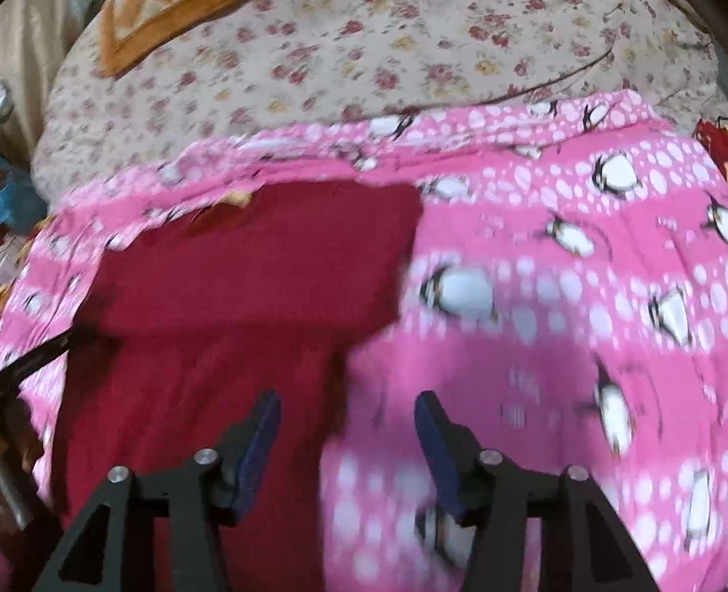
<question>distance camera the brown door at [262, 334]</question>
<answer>not in this picture</answer>
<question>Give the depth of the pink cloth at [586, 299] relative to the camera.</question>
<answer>roughly 16.5 centimeters</answer>
